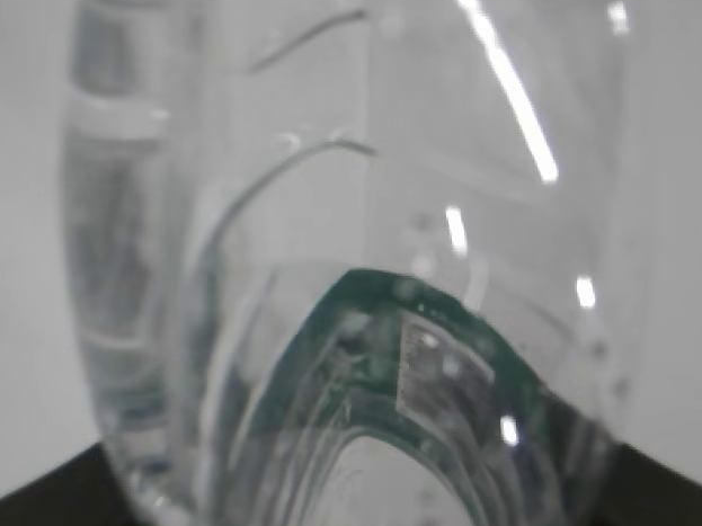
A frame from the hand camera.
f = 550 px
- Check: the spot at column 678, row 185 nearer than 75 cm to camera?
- Yes
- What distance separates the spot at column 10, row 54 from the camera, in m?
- The spot at column 10, row 54 sits about 0.278 m away.
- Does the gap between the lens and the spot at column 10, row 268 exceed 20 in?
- No
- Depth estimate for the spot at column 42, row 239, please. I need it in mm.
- It's roughly 322 mm from the lens.
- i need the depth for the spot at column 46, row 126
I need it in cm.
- 31.0 cm or so.
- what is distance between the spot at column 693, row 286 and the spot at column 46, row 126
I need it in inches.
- I get 14.6 in.
